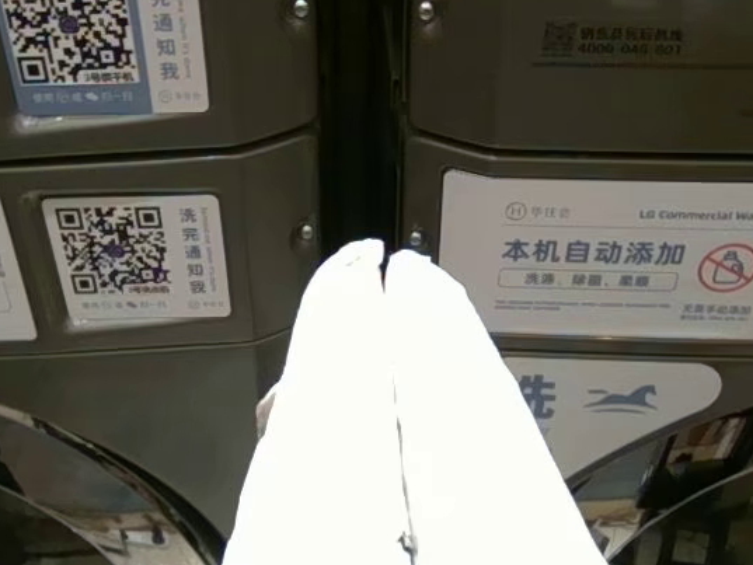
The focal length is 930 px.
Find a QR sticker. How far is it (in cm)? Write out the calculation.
Position in the image: (138, 246)
Edges: (57, 261), (224, 254)
Size in pixels = sqrt((224 - 57)^2 + (261 - 254)^2) = 167 px
Physical size: about 10.0 cm
Distance from the camera = focal length * physical size / size in pixels = 930 * 10.0 / 167 = 55.7 cm
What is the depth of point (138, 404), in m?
0.631
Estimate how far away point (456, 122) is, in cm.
49.7
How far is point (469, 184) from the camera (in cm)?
51.3
